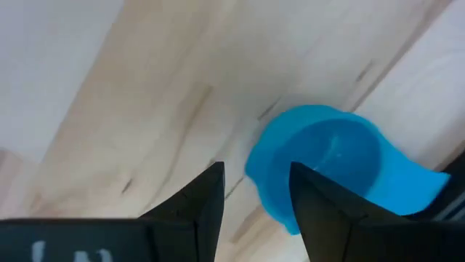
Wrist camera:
The light blue cup at (319,164): how far in front of the fingers, along the direction the hand points?
=> 0.017 metres
L/R offset to the light blue cup at (319,164) from the tips?
=> right 0.034 metres
